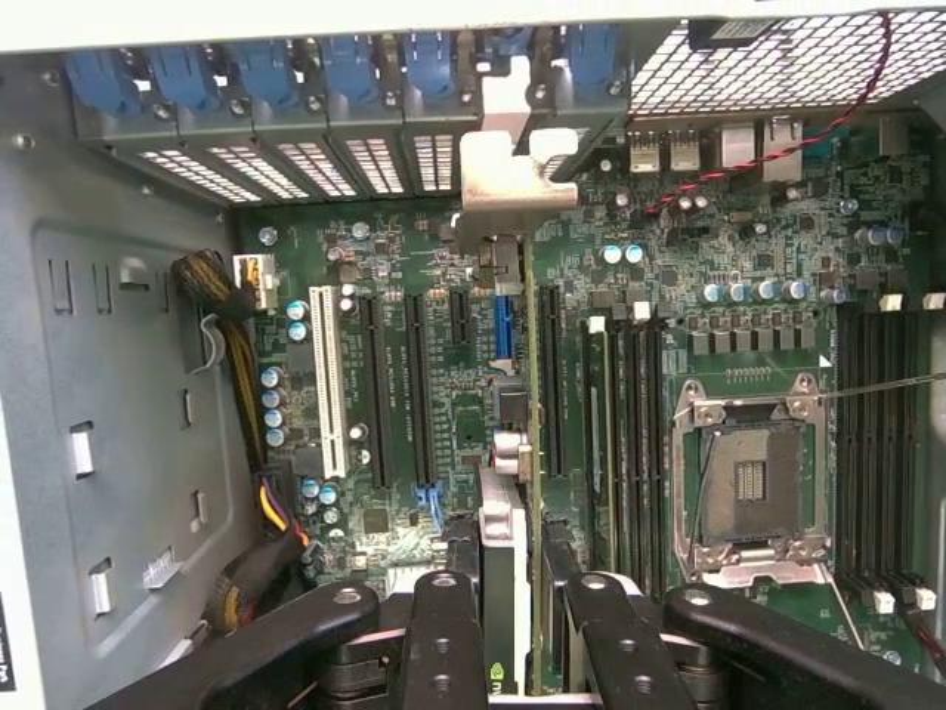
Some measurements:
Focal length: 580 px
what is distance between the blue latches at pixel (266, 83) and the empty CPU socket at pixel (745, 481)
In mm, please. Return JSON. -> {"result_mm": 262}
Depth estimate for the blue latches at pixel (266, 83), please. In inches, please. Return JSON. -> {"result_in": 5.6}
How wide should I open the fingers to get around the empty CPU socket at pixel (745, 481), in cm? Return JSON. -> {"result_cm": 7.3}
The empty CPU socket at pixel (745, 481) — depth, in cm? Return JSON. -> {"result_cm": 28.0}
